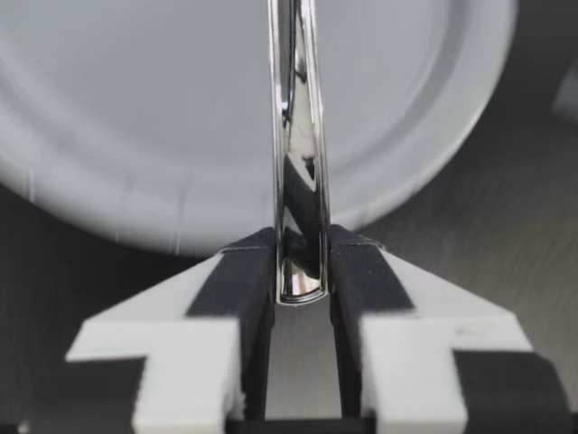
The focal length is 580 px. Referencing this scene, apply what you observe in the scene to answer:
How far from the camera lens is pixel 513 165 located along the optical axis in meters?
0.25

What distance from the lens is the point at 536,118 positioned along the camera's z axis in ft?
0.84

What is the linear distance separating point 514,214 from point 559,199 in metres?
0.02

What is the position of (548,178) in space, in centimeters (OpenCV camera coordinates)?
(10.7, -1.6, 25.5)

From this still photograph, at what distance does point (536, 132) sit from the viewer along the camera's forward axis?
254 mm

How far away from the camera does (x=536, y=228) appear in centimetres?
25.3

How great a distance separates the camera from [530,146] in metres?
0.25

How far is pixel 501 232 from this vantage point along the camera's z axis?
9.80 inches

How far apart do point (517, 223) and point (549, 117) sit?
0.05m

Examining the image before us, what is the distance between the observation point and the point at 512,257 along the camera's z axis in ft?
0.82

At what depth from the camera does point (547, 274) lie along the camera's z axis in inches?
9.94

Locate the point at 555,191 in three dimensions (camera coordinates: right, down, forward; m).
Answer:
(0.111, -0.010, 0.256)
